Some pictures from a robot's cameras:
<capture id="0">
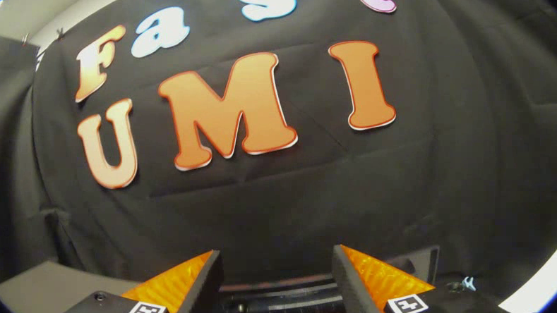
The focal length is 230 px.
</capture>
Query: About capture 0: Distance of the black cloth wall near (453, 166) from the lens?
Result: Roughly 65.2 cm from the viewpoint.
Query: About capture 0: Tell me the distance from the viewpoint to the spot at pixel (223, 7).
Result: 62.3 cm.
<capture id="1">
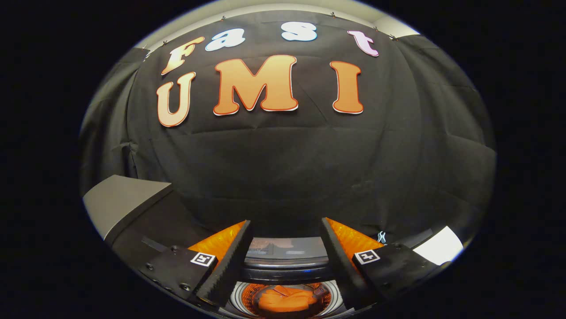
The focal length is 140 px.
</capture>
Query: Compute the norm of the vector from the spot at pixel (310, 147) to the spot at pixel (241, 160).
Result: Close to 31.9 cm.
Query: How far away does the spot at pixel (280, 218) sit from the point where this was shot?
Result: 73.9 cm.
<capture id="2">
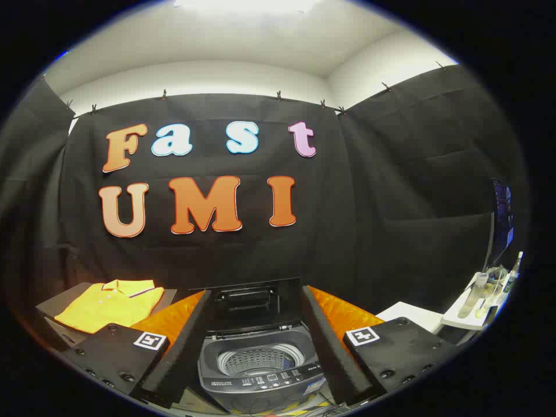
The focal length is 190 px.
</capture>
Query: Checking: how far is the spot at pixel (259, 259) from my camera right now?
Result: 101.4 cm from the camera.
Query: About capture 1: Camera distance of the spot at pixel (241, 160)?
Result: It's 62.8 cm away.
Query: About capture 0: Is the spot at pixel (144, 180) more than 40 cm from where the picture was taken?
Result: yes
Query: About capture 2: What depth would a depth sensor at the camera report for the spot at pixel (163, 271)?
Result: The camera is 79.7 cm from the spot at pixel (163, 271).
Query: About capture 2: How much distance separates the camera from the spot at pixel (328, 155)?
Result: Close to 126.1 cm.
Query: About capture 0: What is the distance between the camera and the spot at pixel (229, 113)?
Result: It's roughly 63.2 cm from the lens.
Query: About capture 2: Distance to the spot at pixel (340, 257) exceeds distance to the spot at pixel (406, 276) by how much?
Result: About 33.1 cm further away.
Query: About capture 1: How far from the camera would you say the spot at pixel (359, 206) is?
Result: It's about 75.3 cm away.
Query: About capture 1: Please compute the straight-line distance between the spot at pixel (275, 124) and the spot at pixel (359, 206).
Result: 72.0 cm
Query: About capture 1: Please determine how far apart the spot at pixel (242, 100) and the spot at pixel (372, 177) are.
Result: Approximately 80.1 cm.
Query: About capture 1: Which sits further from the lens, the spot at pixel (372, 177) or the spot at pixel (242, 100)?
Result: Looks like the spot at pixel (372, 177).
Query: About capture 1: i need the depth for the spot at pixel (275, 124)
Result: Looks like 58.6 cm.
